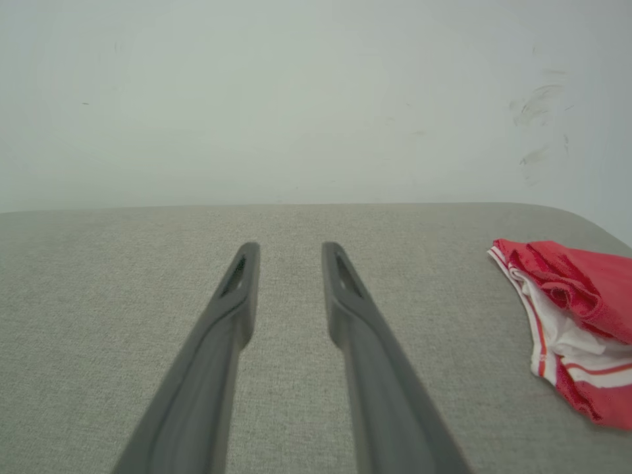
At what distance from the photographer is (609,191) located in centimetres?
63.0

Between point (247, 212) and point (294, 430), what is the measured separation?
12.95 inches

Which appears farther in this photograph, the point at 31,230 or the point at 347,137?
the point at 347,137

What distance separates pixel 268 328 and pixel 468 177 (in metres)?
0.531

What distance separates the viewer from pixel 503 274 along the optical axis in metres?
0.325

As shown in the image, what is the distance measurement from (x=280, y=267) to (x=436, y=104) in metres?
0.437

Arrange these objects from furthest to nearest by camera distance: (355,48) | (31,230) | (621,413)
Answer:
(355,48) → (31,230) → (621,413)

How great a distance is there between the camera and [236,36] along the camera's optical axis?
1.762ft

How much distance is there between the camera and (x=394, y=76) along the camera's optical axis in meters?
0.558

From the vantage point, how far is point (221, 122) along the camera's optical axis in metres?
0.607

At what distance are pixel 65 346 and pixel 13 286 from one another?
14.1 centimetres

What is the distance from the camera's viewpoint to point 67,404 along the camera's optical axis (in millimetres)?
204

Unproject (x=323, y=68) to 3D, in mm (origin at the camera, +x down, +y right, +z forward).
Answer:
(-294, 12, 557)

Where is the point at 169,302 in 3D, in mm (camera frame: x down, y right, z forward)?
(61, -136, 286)

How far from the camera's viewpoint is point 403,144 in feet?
2.005

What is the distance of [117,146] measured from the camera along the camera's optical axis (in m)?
0.642

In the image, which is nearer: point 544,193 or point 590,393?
point 590,393

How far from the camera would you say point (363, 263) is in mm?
336

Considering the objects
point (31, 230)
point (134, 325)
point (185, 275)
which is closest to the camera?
point (134, 325)

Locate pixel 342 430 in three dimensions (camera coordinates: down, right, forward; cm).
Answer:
(11.7, 1.5, 19.6)

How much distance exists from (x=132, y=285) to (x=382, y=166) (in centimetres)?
48.7

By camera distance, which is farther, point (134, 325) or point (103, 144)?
point (103, 144)

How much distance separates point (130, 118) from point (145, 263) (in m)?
0.422
